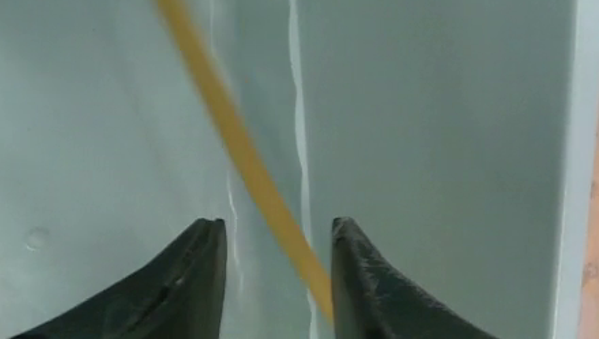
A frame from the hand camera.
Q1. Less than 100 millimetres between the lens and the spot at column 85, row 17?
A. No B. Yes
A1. A

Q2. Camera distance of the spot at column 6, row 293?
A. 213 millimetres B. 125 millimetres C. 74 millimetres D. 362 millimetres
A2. A

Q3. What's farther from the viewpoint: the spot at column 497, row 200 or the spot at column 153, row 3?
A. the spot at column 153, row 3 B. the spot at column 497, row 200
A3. A

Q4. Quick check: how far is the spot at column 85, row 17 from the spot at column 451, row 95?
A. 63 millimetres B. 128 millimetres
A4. B

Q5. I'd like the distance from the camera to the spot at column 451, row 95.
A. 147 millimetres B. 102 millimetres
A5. A

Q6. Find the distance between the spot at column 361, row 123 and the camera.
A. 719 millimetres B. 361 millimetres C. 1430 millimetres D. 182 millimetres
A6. D

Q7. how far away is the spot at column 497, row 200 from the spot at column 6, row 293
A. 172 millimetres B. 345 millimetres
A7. A

